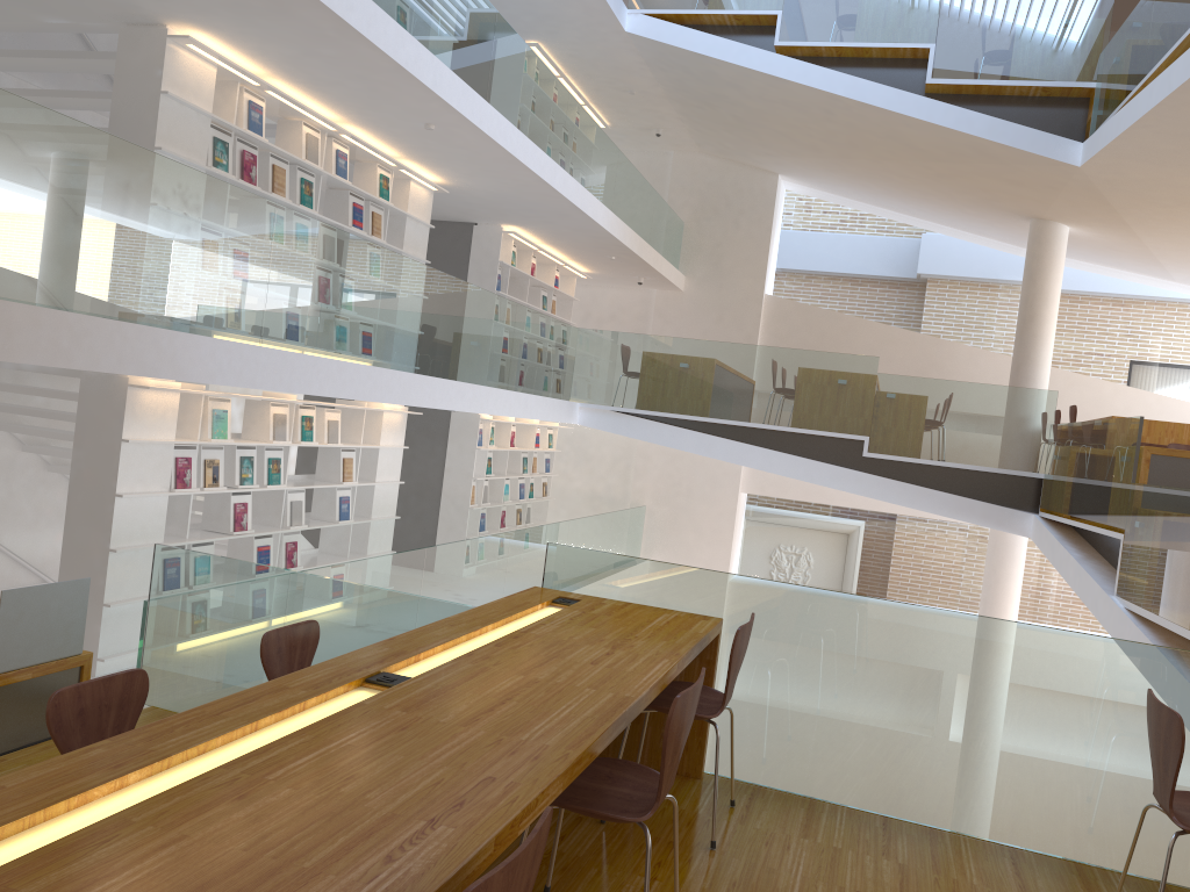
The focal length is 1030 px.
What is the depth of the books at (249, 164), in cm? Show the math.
Opposite edges: (248, 150), (248, 183)
True span ≈ 22.1 cm
Span in the image = 183 − 150 = 33 px
Distance from the camera = focal length × true span / span in the image = 1030 × 22.1 / 33 = 689.8 cm
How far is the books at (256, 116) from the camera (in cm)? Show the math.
Opposite edges: (255, 102), (255, 134)
True span ≈ 21.2 cm
Span in the image = 134 − 102 = 32 px
Distance from the camera = focal length × true span / span in the image = 1030 × 21.2 / 32 = 682.4 cm
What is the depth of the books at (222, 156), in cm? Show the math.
Opposite edges: (221, 138), (220, 170)
True span ≈ 20.6 cm
Span in the image = √((221 − 220)² + (170 − 138)²) = 32 px
Distance from the camera = focal length × true span / span in the image = 1030 × 20.6 / 32 = 663.1 cm
